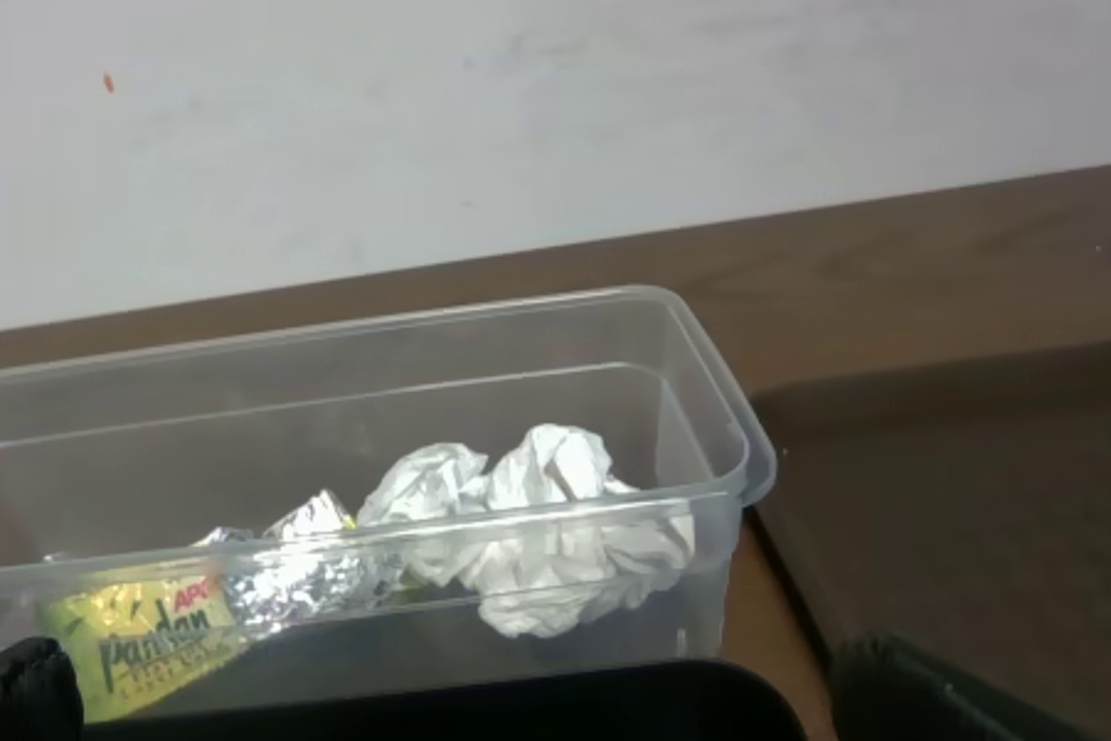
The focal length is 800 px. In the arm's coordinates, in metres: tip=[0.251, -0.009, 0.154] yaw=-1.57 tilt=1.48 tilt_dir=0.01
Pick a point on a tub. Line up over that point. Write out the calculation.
Tub: pixel (272, 454)
Spot straight below the gripper: below the image
Offset right in the image ≈ -0.092 m
Offset up in the image ≈ 0.222 m
Image right, in the arm's axes = (cos(yaw), sin(yaw)) = (cos(-1.57), sin(-1.57)) = (0.001, -1.000)
Image up, in the arm's axes = (-sin(yaw), cos(yaw)) = (1.000, 0.001)
Move = offset right × image right + offset up × image up = -0.092 × (0.001, -1.000) + 0.222 × (1.000, 0.001) = (0.222, 0.092) m
Target = tip + move = (0.251, -0.009) + (0.222, 0.092) = (0.473, 0.083) m
Length of the move = √(0.222² + 0.092²) = 0.240 m
Lined up already (within 0.02 m)? 0.240 ≥ 0.02, so no
